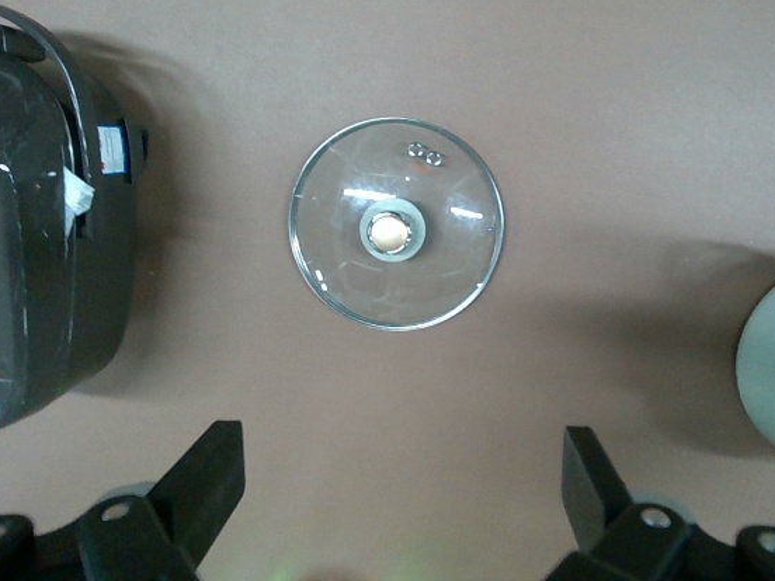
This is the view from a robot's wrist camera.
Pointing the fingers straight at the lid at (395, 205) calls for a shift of 0.04 m left and 0.07 m up.
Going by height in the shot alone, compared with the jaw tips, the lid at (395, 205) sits higher.
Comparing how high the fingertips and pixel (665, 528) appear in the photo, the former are higher.
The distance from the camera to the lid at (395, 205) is 0.58 m.
